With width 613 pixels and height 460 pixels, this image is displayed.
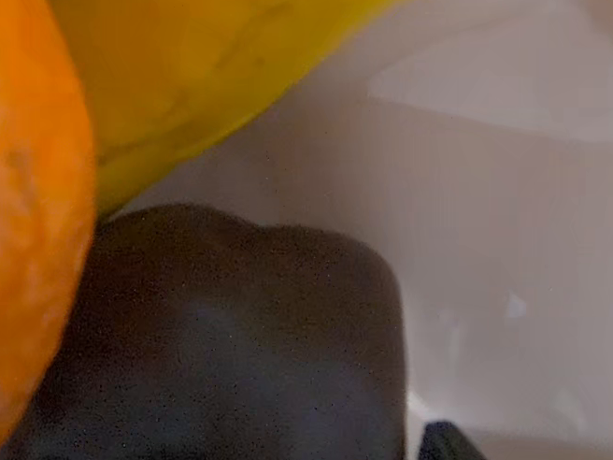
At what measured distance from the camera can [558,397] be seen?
105 mm

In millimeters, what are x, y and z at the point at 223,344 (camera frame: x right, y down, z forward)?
(-9, 11, 68)

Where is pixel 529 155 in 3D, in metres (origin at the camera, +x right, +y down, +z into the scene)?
(0.030, -0.010, 0.093)

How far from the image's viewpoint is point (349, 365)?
0.074 meters

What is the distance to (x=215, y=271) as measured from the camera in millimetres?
71

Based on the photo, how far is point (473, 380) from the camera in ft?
0.365

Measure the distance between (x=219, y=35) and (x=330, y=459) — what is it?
0.043 meters

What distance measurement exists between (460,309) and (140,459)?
0.059 meters

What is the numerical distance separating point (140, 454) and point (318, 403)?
0.019 meters

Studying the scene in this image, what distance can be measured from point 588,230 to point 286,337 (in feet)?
0.158

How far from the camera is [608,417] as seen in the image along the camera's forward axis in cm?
10.2

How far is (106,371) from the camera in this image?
6.7 cm

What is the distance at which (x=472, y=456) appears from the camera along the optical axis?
3.67 inches

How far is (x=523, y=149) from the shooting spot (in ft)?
0.304

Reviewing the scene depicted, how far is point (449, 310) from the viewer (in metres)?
0.109

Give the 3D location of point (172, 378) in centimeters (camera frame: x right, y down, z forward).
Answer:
(-1.4, 1.4, 6.7)

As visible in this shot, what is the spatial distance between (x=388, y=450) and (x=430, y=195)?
0.038 meters
